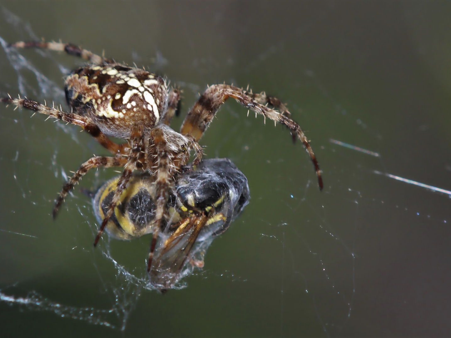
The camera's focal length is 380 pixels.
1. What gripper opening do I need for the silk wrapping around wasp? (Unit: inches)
0.4 in
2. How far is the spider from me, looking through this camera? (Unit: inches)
1.6 in
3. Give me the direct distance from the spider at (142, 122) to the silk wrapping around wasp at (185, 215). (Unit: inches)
0.5 in
